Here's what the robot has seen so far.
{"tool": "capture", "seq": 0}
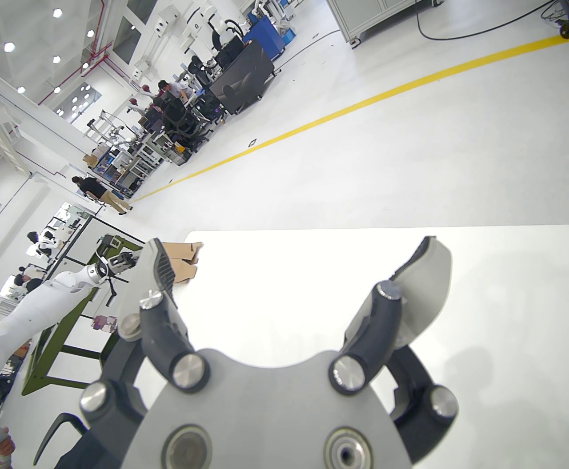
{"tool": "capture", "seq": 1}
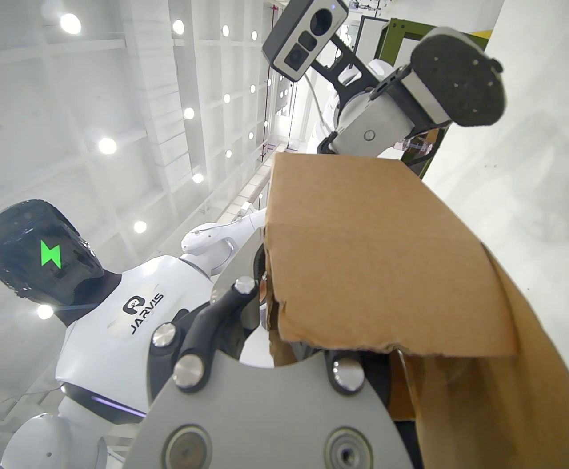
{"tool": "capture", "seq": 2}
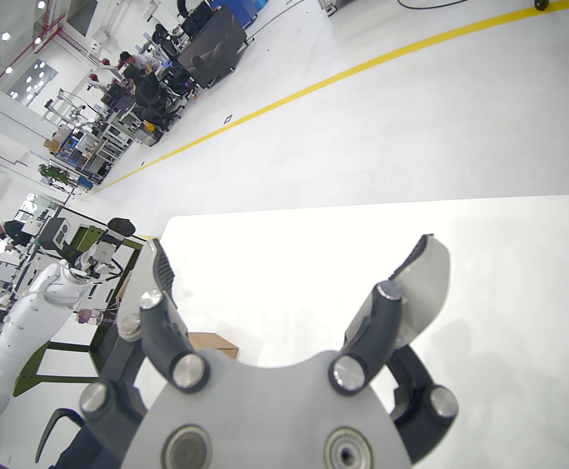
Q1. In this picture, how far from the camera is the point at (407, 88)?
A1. approximately 1.20 m

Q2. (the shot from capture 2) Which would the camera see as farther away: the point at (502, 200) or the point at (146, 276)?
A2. the point at (502, 200)

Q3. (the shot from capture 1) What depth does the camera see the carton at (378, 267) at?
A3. approximately 0.06 m

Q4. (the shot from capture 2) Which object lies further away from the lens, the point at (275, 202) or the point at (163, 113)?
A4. the point at (163, 113)

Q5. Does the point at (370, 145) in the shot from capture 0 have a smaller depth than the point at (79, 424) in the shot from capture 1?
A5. no

